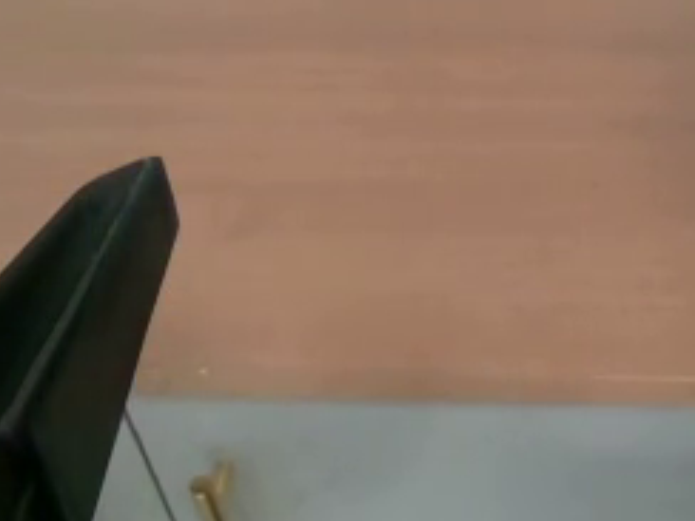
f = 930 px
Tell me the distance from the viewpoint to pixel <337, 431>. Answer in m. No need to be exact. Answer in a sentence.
From the viewpoint of this photo, pixel <337, 431> is 0.40 m away.

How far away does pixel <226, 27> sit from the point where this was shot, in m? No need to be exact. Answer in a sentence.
The estimated depth of pixel <226, 27> from the camera is 0.57 m.

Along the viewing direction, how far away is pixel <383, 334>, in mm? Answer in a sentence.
The camera is separated from pixel <383, 334> by 389 mm.

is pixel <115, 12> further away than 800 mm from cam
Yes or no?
no

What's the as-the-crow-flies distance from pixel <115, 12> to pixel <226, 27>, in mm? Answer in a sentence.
Between pixel <115, 12> and pixel <226, 27>, the distance is 77 mm.

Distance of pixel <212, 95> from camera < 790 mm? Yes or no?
yes

